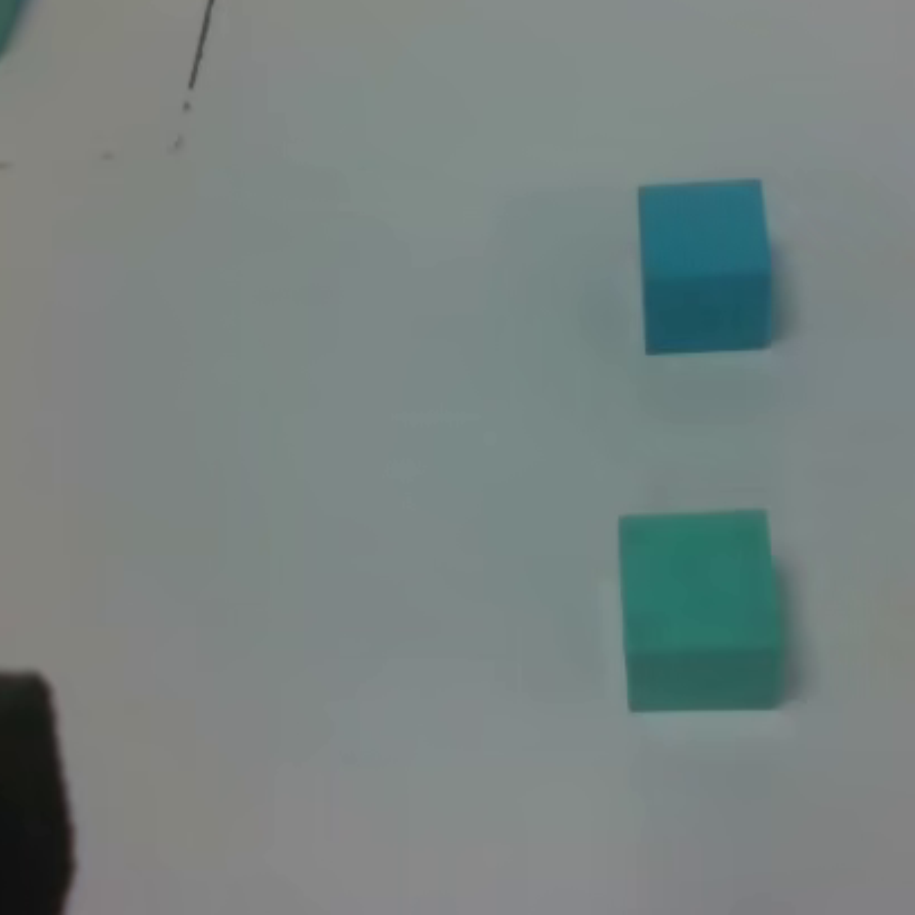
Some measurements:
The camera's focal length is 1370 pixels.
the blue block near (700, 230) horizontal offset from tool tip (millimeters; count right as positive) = 65
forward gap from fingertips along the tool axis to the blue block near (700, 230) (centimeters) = 27.1
